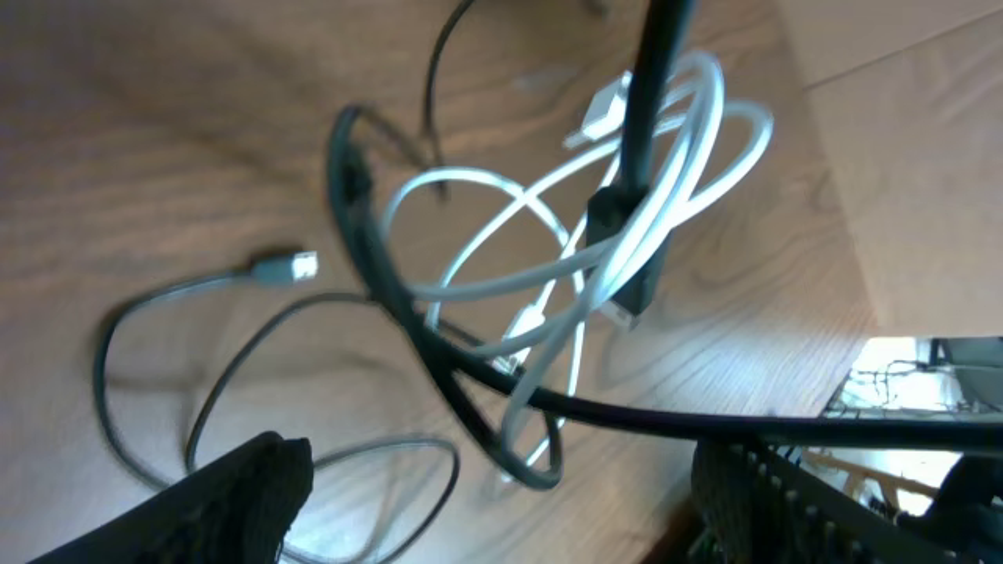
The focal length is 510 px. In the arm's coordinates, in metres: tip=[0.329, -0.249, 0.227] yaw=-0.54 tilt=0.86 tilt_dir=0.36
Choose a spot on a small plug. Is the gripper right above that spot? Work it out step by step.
Small plug: pixel (287, 268)
Spot straight below the gripper: (256, 401)
Error right in the image ≈ 0.009 m
Error up in the image ≈ 0.076 m
Image right, in the arm's axes = (cos(yaw), sin(yaw)) = (cos(-0.54), sin(-0.54)) = (0.858, -0.514)
Image up, in the arm's axes = (-sin(yaw), cos(yaw)) = (0.514, 0.858)
Move = error right × image right + error up × image up = 0.009 × (0.858, -0.514) + 0.076 × (0.514, 0.858) = (0.047, 0.061) m
Goal = tip + move = (0.329, -0.249) + (0.047, 0.061) = (0.376, -0.188) m
Length of the move = √(0.047² + 0.061²) = 0.077 m
Lined up (within 0.02 m)? 0.077 ≥ 0.02, so no
